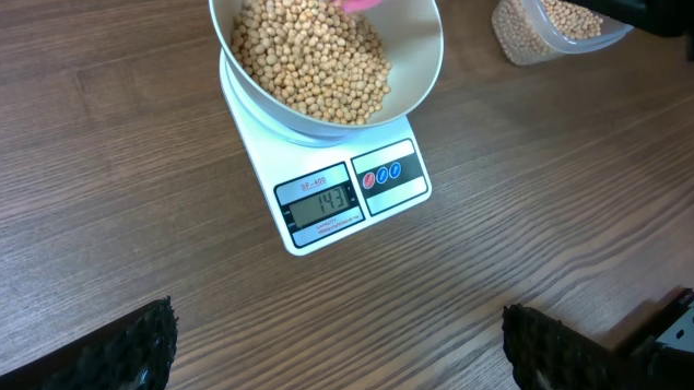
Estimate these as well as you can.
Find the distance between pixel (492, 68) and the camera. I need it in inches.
about 16.5 inches
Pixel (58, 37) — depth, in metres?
about 0.276 metres
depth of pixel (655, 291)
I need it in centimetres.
about 44.2 centimetres
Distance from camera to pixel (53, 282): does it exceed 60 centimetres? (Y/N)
N
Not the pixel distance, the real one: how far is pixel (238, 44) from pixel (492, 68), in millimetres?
about 301 millimetres
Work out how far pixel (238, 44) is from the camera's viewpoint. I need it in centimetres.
about 26.3 centimetres
